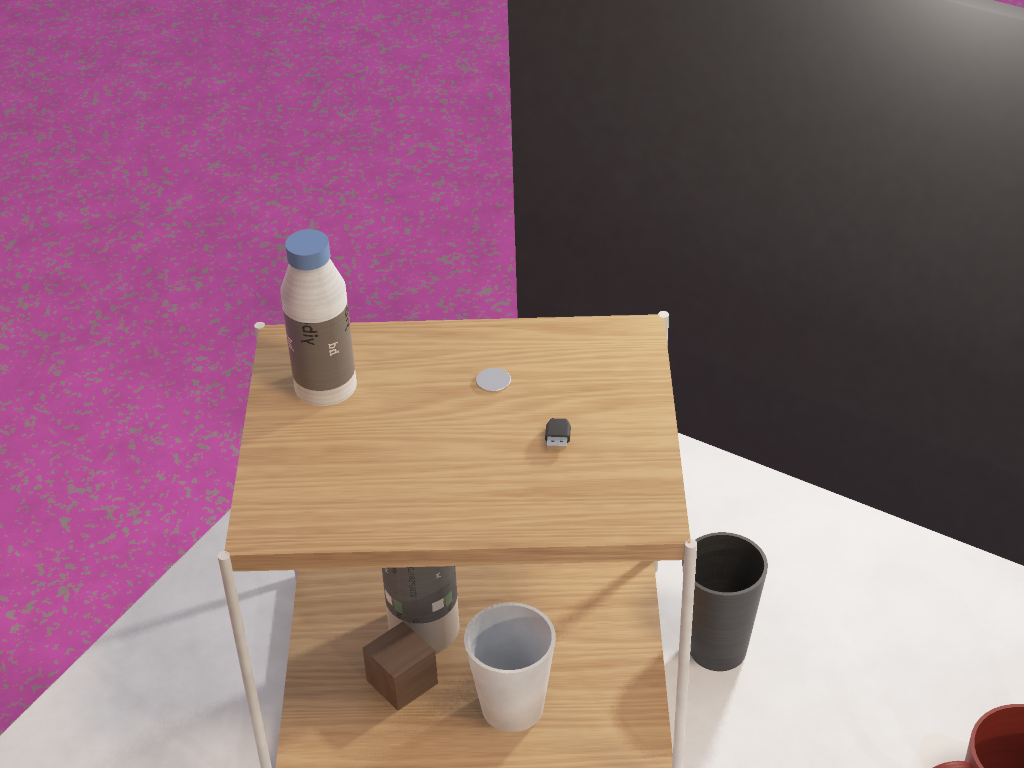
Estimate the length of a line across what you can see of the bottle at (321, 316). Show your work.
Real span ≈ 4.4 cm
Endpoints: (285, 322), (348, 313)
Span in pixels = √((348 - 285)² + (322 - 313)²) = 64 px
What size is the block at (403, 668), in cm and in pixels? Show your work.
Real span ≈ 5.8 cm
Endpoints: (381, 636), (421, 694)
Span in pixels = √((421 - 381)² + (694 - 636)²) = 70 px
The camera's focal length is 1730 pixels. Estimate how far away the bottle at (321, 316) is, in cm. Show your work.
Distance = focal length × real span / span in pixels = 1730 × 4.4 / 64 = 118.9 cm
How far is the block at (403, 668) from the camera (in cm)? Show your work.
Distance = focal length × real span / span in pixels = 1730 × 5.8 / 70 = 143.3 cm
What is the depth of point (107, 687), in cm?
144.7
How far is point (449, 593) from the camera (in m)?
1.413
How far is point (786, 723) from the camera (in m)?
1.400
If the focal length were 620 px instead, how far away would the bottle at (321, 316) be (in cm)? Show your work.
Distance = focal length × real span / span in pixels = 620 × 4.4 / 64 = 42.6 cm
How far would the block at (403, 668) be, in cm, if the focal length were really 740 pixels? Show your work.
Distance = focal length × real span / span in pixels = 740 × 5.8 / 70 = 61.3 cm
